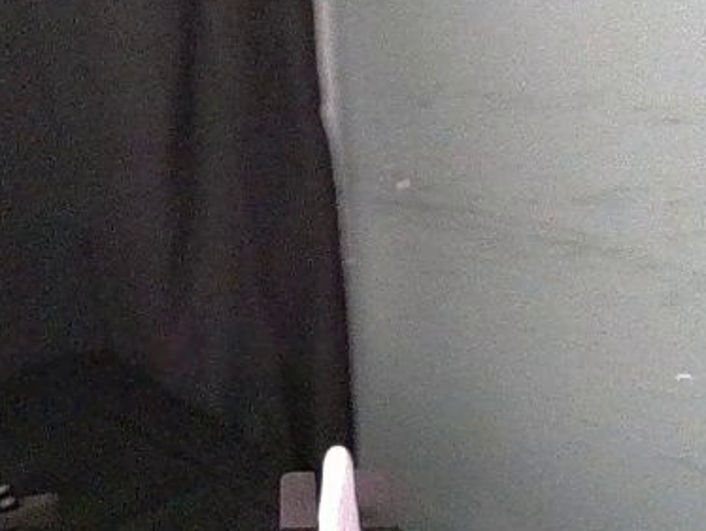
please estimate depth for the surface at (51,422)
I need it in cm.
75.6 cm.

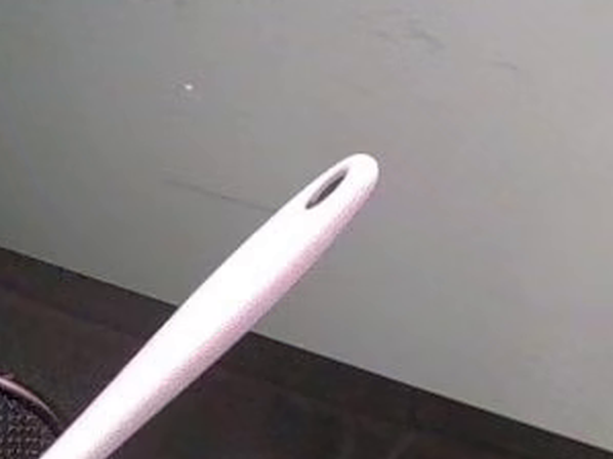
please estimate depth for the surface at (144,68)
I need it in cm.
75.6 cm.

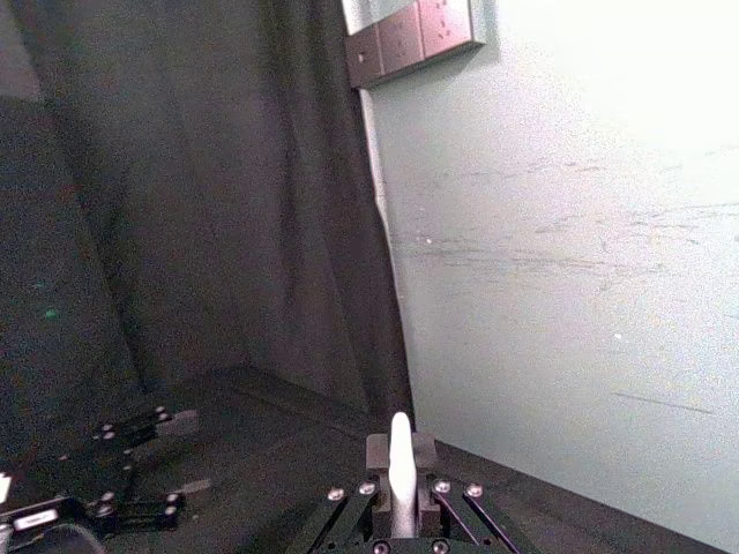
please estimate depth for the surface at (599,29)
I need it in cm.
57.1 cm.

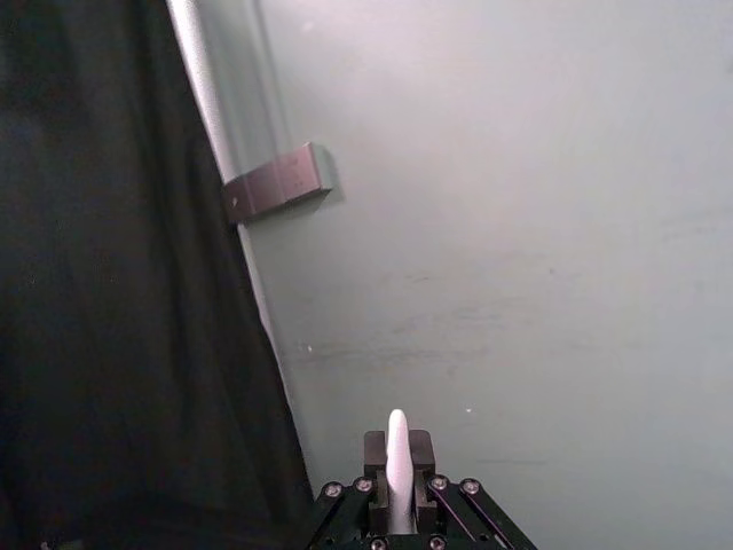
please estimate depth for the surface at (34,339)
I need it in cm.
77.8 cm.

